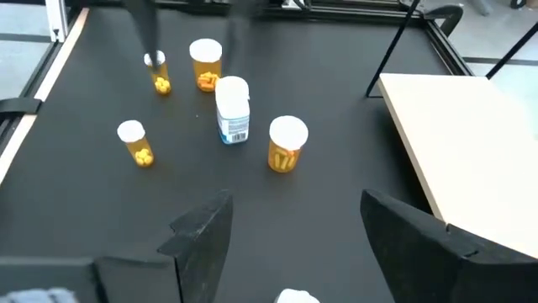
How distant is the barcode at x=238, y=137 from the gripper fingertips?
Options: 13.1 cm | 6.3 cm | 27.4 cm
27.4 cm
How distant is the white cap at x=204, y=49 from the gripper fingertips?
Options: 9.6 cm | 34.9 cm | 18.3 cm
34.9 cm
How distant is the white bottle at x=232, y=97 from the gripper fingertips?
Options: 23.6 cm | 15.4 cm | 10.0 cm | 36.2 cm
23.6 cm
